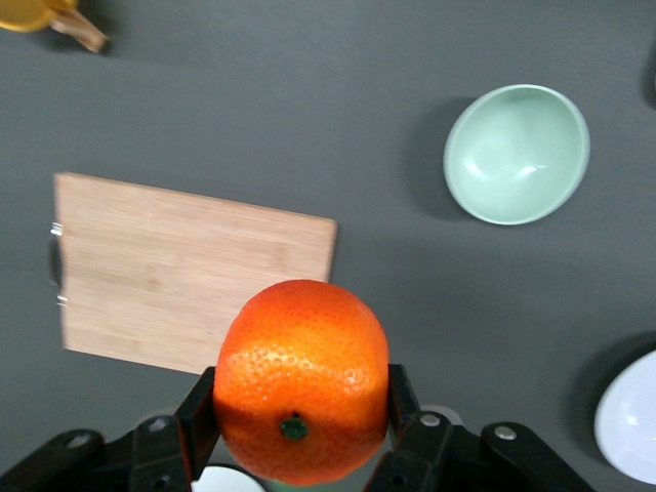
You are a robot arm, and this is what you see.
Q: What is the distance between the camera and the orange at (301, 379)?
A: 5.1 inches
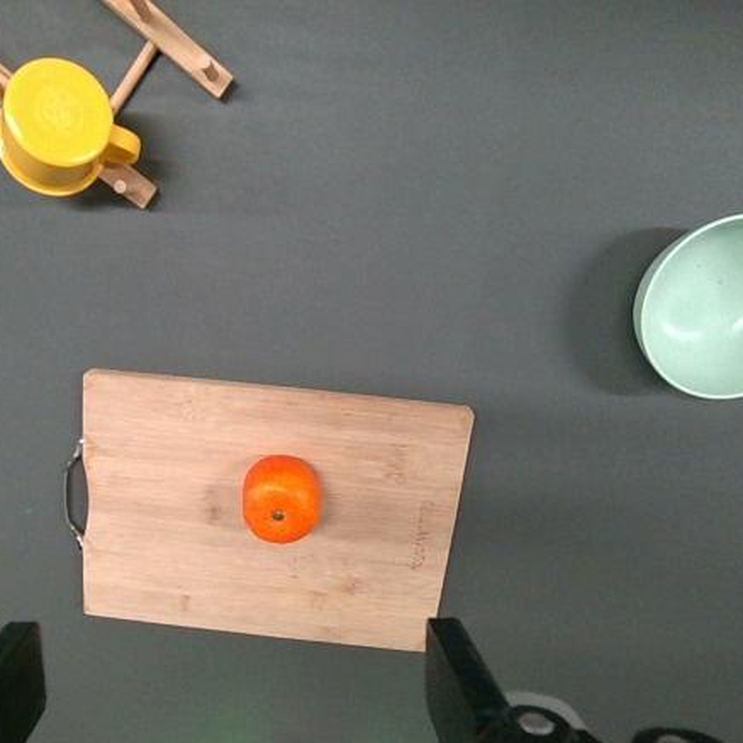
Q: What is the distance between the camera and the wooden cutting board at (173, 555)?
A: 23.7 inches
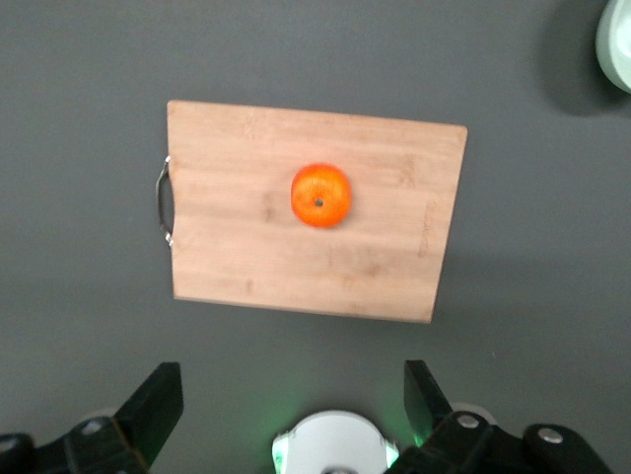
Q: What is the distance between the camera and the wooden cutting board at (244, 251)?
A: 18.4 inches
